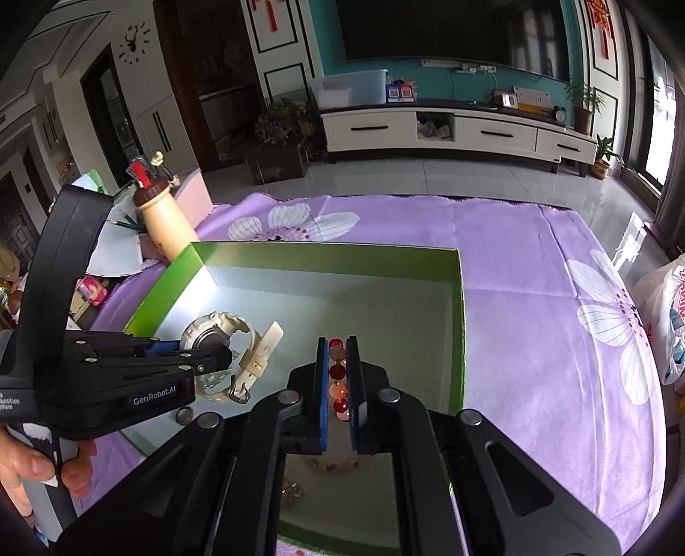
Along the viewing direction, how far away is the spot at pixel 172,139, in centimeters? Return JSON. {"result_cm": 202.5}
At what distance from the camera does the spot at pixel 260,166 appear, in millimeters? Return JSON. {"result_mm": 1610}
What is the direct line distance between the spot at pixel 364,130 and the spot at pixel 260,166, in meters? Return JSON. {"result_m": 0.728}
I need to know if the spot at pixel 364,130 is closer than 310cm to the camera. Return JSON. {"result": true}
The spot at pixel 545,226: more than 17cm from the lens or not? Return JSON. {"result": true}
